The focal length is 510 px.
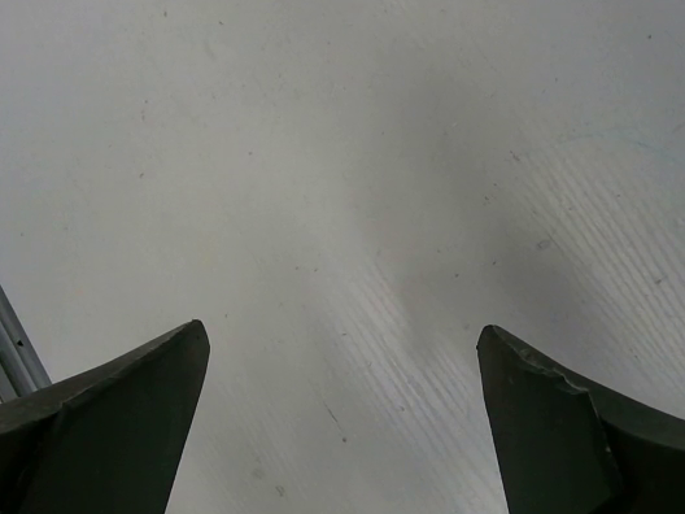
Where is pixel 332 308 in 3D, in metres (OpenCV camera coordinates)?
(-0.005, 0.025, 0.250)

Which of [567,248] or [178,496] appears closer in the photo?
[567,248]

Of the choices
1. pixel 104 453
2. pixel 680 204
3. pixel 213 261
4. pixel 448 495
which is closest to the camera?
pixel 104 453

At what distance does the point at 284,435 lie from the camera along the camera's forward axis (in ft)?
0.85

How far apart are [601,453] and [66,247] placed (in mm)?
322

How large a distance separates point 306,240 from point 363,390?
7.8 cm

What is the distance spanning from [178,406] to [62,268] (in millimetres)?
233

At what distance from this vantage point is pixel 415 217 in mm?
234

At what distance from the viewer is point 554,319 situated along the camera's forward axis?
0.694ft

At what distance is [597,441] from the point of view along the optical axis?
73 mm

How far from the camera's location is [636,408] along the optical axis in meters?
0.08

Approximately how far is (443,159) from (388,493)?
0.526 ft

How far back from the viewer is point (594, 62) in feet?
0.68

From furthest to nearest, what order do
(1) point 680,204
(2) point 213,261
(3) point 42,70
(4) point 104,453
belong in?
(3) point 42,70
(2) point 213,261
(1) point 680,204
(4) point 104,453

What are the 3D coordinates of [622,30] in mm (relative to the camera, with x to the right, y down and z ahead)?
(113, -91, 203)

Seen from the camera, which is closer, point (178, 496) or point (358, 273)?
point (358, 273)

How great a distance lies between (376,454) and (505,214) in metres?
0.13

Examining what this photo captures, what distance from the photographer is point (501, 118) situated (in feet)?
0.72

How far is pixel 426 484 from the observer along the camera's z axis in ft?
0.76

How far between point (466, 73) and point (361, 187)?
0.07m

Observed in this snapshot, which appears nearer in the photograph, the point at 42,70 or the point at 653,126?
the point at 653,126

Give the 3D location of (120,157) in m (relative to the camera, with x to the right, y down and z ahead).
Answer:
(-0.128, -0.057, 0.300)

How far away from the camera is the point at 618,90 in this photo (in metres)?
0.20
